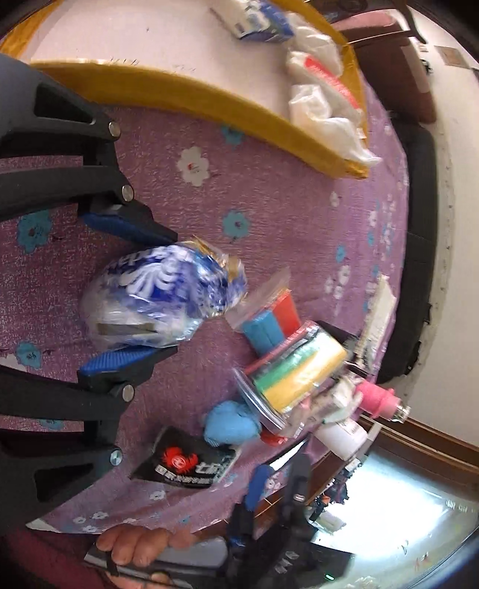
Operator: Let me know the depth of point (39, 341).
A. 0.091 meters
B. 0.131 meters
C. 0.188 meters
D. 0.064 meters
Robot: A
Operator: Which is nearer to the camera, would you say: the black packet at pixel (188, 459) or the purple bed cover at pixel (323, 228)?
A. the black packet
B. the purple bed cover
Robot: A
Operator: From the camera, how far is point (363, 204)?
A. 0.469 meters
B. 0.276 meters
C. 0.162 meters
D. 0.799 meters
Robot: B
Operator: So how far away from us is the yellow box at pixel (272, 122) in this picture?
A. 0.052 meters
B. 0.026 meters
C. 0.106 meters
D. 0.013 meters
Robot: C
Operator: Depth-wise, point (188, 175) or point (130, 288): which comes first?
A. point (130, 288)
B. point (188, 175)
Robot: A
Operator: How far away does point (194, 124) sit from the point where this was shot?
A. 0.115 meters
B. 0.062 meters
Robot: A
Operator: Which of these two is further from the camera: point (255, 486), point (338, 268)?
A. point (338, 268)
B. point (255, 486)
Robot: A
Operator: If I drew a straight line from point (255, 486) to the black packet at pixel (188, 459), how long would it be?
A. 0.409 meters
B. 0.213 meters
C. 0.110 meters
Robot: C
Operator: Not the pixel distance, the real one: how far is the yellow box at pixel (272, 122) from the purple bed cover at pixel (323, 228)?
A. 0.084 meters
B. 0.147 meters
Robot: B
